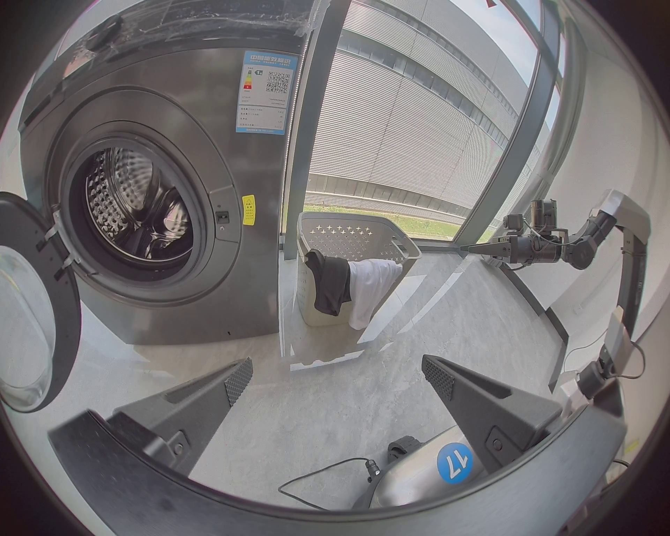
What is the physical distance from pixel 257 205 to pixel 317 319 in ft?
1.534

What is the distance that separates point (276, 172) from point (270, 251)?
15.7 cm

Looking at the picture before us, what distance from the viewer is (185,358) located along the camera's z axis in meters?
0.462

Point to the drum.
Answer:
[136, 205]

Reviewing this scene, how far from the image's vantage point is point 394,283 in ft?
2.022

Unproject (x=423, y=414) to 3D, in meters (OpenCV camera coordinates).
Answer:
(0.317, 0.520, 0.495)

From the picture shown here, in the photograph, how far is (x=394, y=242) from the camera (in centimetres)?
73.8

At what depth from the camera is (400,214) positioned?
3.381ft

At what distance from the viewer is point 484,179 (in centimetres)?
98.6

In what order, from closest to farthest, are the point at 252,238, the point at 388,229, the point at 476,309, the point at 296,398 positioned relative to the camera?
the point at 252,238 < the point at 296,398 < the point at 388,229 < the point at 476,309

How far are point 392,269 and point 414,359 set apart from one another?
0.418 meters

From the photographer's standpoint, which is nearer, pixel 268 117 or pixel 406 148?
pixel 268 117

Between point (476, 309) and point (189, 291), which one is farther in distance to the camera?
point (476, 309)

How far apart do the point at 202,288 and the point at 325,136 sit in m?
0.704

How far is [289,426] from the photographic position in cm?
41.5

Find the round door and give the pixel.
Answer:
(29, 306)

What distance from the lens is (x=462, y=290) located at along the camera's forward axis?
1.051 meters

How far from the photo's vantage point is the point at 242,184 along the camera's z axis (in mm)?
247

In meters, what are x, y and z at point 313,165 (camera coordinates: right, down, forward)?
(-0.086, -0.437, 0.722)

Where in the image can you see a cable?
(314, 473)
